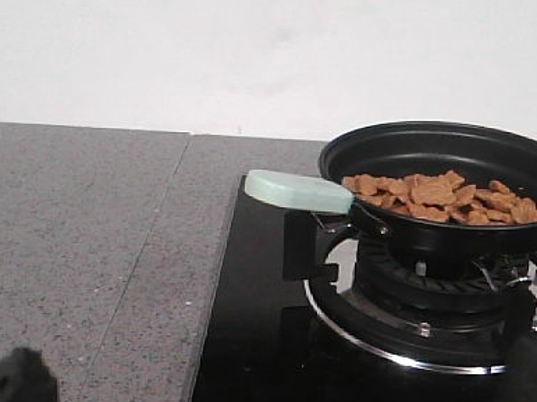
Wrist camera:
The overall length of the pale handle works out to six centimetres.
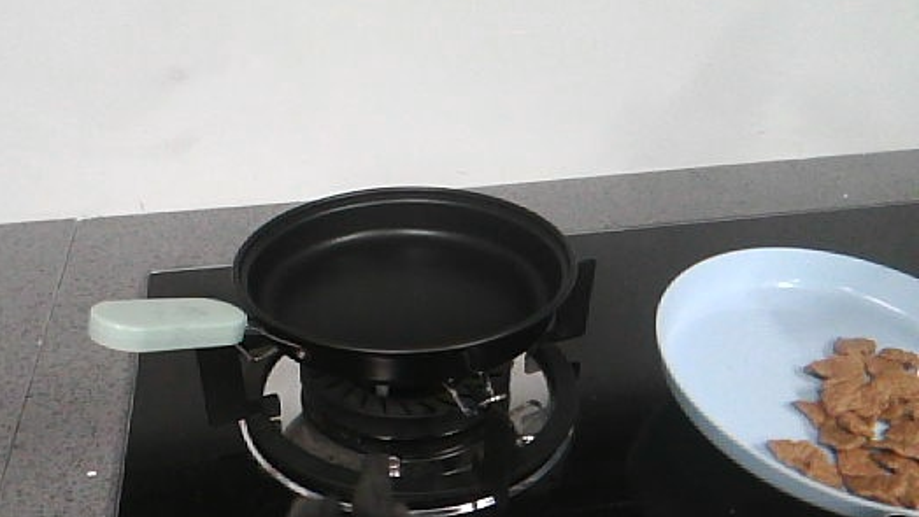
The overall length of the pan handle works out to six centimetres.
